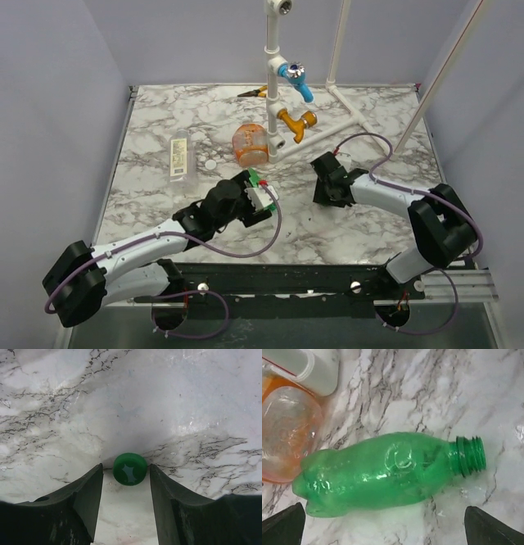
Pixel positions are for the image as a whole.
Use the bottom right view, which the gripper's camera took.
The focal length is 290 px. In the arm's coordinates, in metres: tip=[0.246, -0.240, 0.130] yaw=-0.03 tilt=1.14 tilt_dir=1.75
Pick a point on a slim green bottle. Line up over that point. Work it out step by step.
Slim green bottle: pixel (387, 470)
Where the gripper would land: (443, 525)
Error right in the image ≈ -0.025 m
Error up in the image ≈ 0.038 m
Image right, in the arm's axes = (cos(yaw), sin(yaw)) = (cos(-0.03), sin(-0.03)) = (1.000, -0.030)
Image up, in the arm's axes = (-sin(yaw), cos(yaw)) = (0.030, 1.000)
Move = error right * image right + error up * image up = -0.025 * (1.000, -0.030) + 0.038 * (0.030, 1.000) = (-0.024, 0.039) m
Goal = tip + move = (0.246, -0.240) + (-0.024, 0.039) = (0.222, -0.201) m
Distance to move = sqrt((-0.024)^2 + 0.039^2) = 0.046 m
Lined up to begin with (within 0.02 m)? 0.046 >= 0.02, so no
